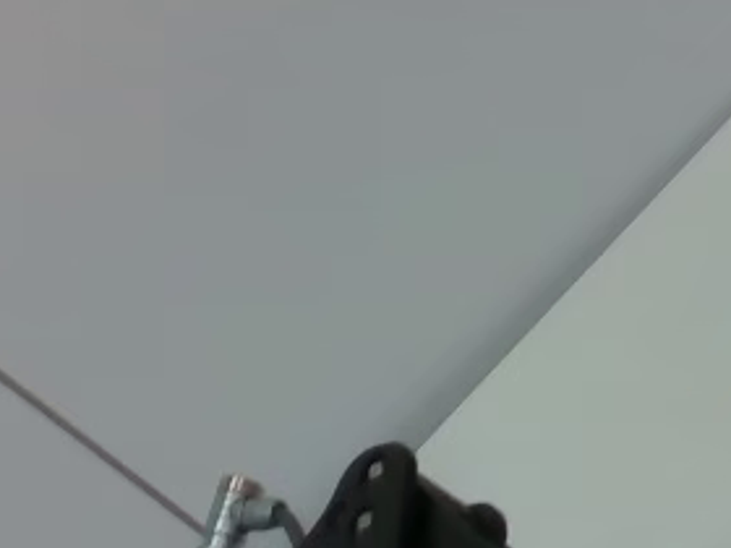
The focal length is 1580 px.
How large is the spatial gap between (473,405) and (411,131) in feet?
0.419

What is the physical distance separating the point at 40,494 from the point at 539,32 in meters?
0.305

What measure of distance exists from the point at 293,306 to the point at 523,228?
0.384ft

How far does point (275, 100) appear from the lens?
0.697m

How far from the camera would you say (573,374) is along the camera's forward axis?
679 millimetres

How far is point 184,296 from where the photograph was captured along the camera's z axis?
0.706 meters

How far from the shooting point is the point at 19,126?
2.181 ft

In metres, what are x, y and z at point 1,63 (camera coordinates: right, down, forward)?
(-0.143, -0.082, 0.656)

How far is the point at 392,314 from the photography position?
0.741 m

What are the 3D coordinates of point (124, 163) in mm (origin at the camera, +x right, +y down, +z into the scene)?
(-100, -46, 683)

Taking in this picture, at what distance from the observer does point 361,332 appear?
739mm

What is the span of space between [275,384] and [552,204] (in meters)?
0.157

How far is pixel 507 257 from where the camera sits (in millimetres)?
754

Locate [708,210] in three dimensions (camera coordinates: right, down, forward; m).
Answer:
(0.152, -0.029, 0.696)

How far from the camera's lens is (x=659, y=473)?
1.933 feet

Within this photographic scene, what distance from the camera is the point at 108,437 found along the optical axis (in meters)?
0.712

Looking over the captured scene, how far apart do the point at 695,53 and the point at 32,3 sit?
307mm

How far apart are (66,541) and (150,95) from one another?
20.3cm
